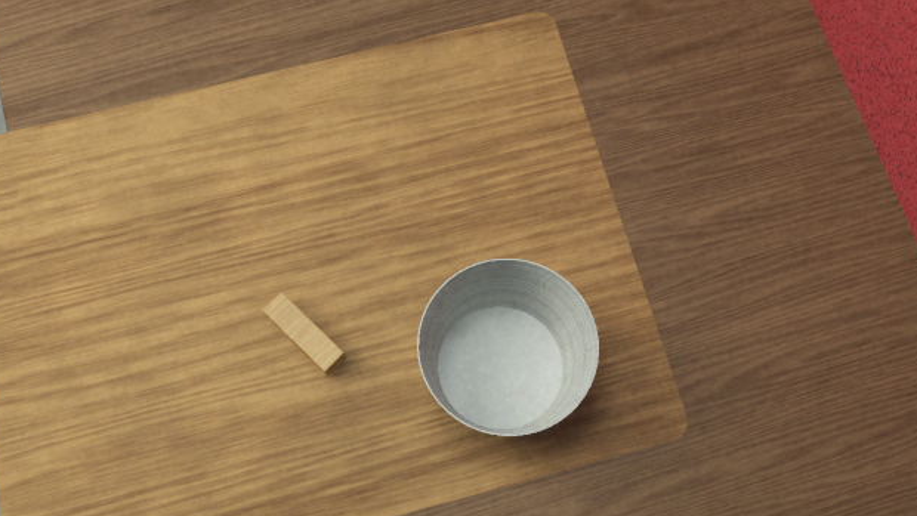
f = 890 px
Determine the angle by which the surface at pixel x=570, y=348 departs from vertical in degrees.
10

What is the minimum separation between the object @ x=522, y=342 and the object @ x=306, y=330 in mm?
75

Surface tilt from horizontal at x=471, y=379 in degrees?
0

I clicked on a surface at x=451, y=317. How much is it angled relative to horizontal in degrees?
79

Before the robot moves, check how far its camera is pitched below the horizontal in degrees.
72

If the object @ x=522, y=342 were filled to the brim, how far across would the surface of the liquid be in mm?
140

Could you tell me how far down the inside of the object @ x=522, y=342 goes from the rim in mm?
89

